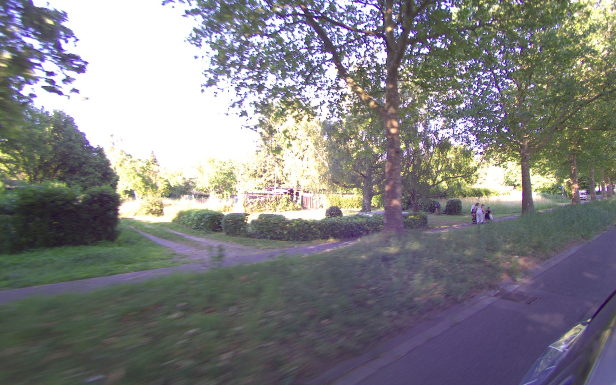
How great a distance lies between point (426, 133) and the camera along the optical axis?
60.7 ft

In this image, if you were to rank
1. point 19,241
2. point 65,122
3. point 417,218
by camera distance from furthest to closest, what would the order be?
point 65,122 → point 417,218 → point 19,241

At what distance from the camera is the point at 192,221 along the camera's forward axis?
62.3 ft

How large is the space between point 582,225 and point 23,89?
16230mm

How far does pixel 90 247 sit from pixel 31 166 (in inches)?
1094

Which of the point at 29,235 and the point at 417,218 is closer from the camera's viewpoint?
the point at 29,235

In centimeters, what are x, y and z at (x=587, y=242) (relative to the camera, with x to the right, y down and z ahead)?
(797, 146, 895)

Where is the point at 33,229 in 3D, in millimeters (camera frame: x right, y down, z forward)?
(-10328, 1510, 12145)

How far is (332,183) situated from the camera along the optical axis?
22107 mm

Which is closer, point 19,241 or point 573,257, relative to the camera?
point 573,257

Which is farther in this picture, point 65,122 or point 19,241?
point 65,122

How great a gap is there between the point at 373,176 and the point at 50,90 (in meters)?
14.6

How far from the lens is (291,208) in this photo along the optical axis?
32809 mm

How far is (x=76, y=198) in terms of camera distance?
43.2 ft

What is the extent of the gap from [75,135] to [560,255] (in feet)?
146

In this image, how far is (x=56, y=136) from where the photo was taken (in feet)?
123

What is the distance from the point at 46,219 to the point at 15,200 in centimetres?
117

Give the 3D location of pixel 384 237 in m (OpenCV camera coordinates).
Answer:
(2.19, 1.27, 8.70)

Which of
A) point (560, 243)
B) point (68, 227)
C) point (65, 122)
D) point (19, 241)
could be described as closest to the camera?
point (560, 243)

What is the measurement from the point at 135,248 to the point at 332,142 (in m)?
12.0

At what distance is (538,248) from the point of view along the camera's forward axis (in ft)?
24.5

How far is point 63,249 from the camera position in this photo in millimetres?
12076

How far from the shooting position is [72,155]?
35256 mm
